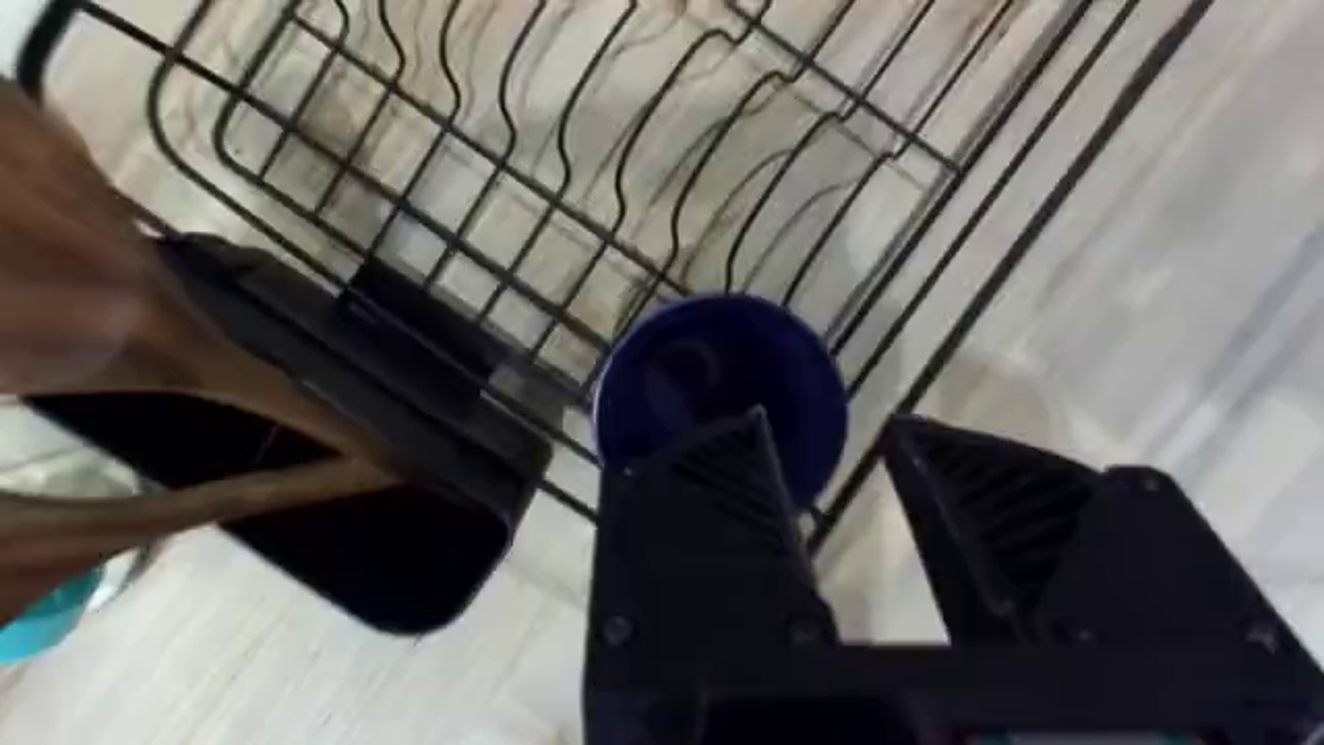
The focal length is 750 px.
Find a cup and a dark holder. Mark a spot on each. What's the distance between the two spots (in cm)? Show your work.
Cup: at (712, 373), depth ≈ 26.0 cm
Dark holder: at (425, 559), depth ≈ 25.5 cm
Difference across the image ≈ 11.6 cm
Depth difference = 26.0 − 25.5 = 0.5 cm
Total distance = √(difference across the image² + depth difference²) = √(11.6² + 0.5²) = 11.6 cm
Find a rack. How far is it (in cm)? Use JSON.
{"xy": [518, 143], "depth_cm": 33.6}
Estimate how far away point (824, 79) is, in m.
0.335
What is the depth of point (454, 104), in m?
0.331
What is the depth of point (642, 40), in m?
0.333
